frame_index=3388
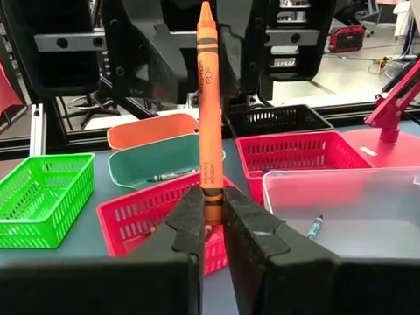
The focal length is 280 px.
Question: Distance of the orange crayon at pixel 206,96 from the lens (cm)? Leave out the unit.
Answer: 10

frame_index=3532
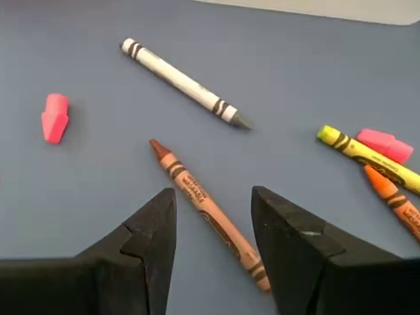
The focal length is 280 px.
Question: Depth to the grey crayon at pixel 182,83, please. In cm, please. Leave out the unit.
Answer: 16

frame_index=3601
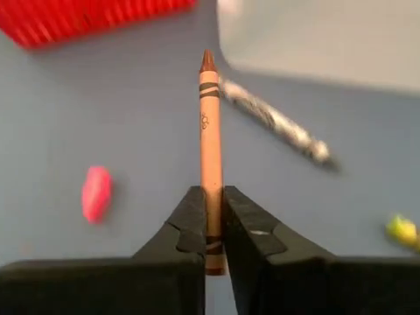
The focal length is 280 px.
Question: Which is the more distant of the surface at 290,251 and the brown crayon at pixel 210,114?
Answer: brown crayon at pixel 210,114

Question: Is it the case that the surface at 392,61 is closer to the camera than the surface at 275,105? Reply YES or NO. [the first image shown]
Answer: NO

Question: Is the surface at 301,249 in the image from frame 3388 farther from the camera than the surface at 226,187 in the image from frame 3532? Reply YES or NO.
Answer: NO

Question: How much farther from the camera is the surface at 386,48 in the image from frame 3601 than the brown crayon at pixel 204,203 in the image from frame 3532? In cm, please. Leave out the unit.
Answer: 6

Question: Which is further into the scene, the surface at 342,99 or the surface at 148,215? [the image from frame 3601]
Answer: surface at 342,99

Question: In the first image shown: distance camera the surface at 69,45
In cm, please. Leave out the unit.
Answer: 16

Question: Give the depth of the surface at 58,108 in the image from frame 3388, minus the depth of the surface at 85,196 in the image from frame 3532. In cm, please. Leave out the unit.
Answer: 38

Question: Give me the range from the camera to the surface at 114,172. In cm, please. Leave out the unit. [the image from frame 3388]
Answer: 40

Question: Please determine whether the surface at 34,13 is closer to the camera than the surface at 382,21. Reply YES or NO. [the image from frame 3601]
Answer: YES

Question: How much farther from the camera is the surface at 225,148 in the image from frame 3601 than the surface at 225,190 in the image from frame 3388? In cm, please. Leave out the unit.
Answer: 6

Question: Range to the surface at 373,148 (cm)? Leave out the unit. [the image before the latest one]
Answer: 16

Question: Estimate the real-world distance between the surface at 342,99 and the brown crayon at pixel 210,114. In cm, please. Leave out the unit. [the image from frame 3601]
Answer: 11

